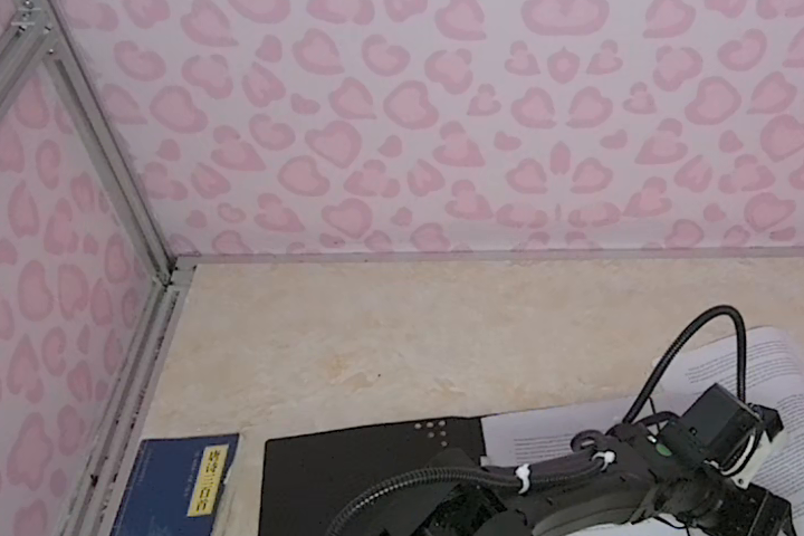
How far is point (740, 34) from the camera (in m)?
1.00
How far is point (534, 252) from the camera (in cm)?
126.7
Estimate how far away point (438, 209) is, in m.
1.20
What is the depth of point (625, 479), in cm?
68.7
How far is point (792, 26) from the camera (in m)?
1.00
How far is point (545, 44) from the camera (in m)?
1.01
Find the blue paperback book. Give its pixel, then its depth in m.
(169, 515), 0.956 m
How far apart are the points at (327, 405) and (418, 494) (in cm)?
50.5
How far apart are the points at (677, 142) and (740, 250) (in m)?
0.23
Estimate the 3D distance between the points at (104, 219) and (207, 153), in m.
0.17
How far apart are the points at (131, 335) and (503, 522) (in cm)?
84.8
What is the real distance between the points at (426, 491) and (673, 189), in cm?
72.5
